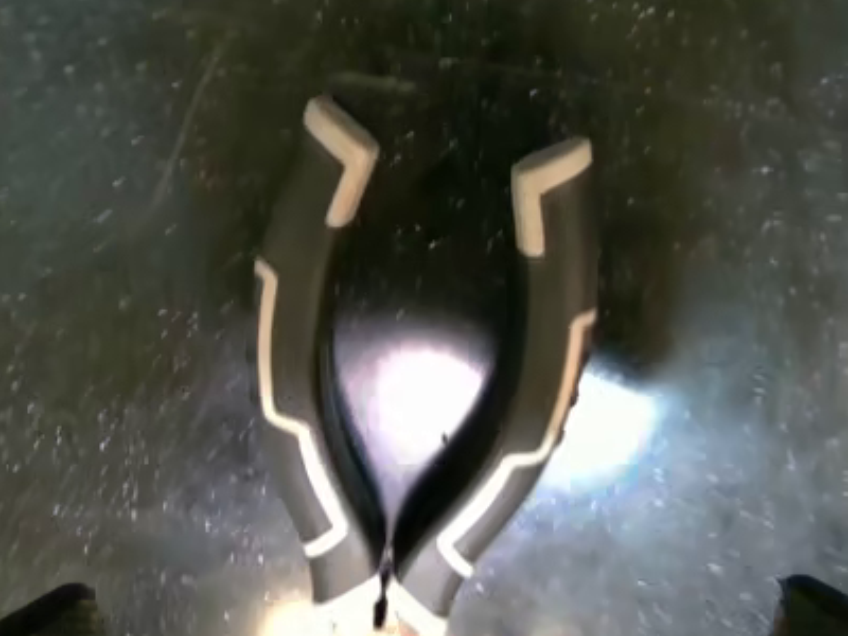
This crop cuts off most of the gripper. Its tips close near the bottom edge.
how far left-right is the tool handle at x=550, y=179 relative to the hand
Reply in plain English.
Around 1.7 centimeters right.

Are you pointing at the pliers at x=384, y=579 closely enough that the miss is under 4 centimeters?
yes

Does the TCP fall short of the tool handle at x=550, y=179 after 6.7 centimeters along its heading?
no

